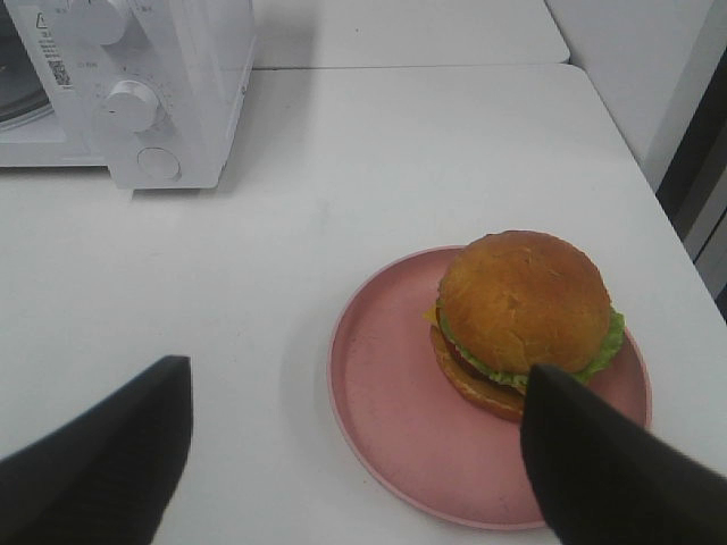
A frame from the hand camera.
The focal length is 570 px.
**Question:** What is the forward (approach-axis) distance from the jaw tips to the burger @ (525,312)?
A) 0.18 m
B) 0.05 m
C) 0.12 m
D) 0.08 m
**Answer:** A)

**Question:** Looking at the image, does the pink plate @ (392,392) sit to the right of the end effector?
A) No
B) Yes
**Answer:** B)

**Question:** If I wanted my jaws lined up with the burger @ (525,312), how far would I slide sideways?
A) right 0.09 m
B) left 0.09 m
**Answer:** A)

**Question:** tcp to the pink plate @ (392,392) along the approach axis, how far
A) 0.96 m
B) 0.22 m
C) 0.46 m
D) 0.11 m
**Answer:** B)

